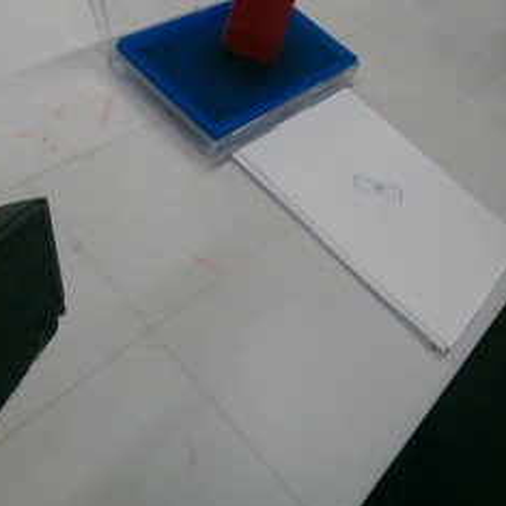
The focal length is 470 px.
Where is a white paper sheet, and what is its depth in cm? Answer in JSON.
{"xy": [399, 220], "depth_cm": 26.1}
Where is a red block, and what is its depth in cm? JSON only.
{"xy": [257, 37], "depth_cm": 26.4}
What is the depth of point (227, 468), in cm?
17.5
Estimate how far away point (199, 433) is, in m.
0.179
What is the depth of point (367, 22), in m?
0.363
